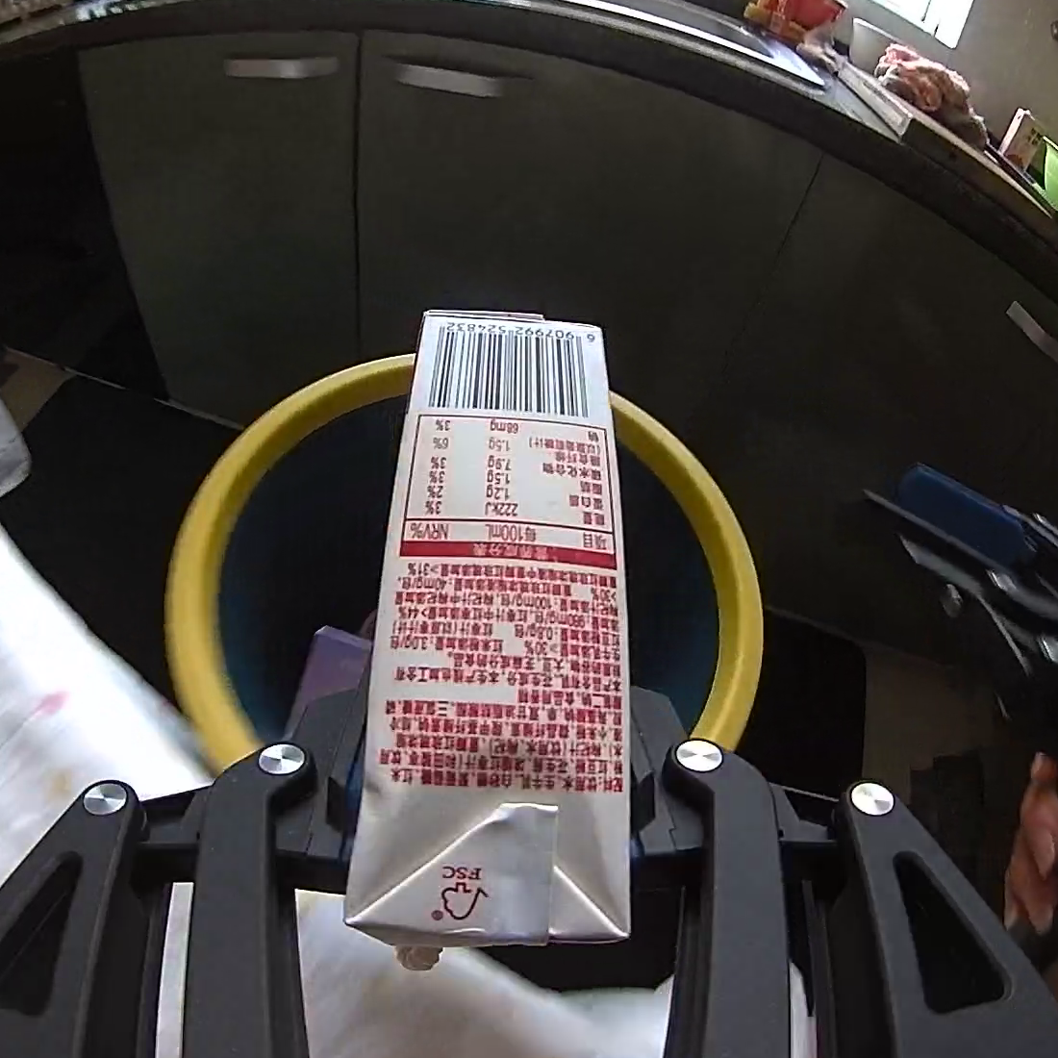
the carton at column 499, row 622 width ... 0.036 m.
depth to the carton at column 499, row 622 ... 0.082 m.
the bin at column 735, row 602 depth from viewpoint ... 0.224 m.
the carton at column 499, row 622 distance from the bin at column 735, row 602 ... 0.177 m.
